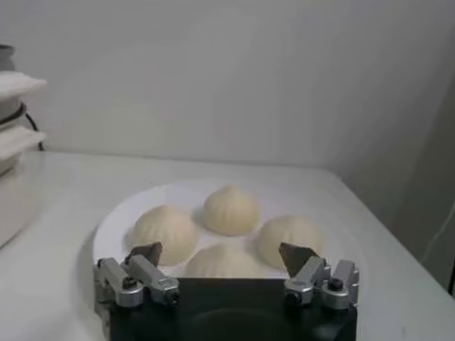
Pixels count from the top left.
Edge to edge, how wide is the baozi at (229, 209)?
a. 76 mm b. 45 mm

a.

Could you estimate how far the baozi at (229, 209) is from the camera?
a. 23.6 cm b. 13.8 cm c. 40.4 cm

c.

